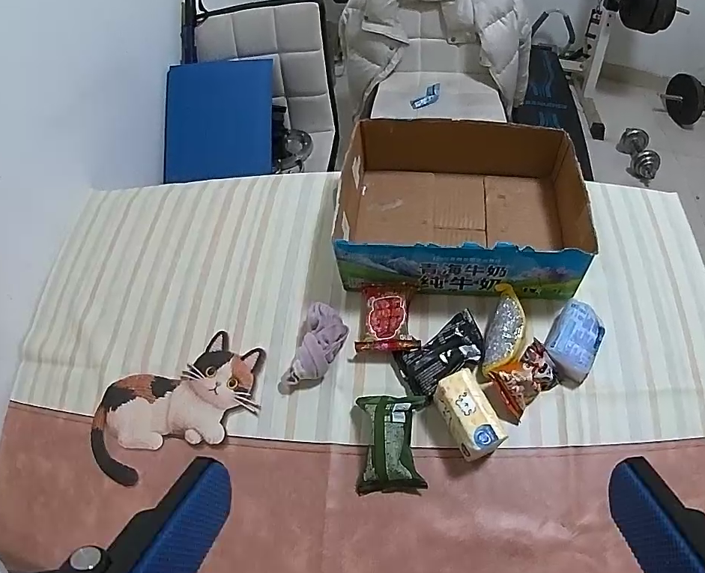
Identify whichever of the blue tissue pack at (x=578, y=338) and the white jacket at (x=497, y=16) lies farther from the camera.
The white jacket

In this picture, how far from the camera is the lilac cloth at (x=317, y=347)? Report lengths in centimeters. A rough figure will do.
Approx. 60 cm

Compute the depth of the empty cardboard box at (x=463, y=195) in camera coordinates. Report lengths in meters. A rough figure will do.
Approx. 0.71 m

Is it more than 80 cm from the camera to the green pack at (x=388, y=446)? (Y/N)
N

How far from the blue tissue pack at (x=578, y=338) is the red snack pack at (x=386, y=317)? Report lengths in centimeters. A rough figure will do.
Approx. 25 cm

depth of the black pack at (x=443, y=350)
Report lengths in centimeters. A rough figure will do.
Approx. 57 cm

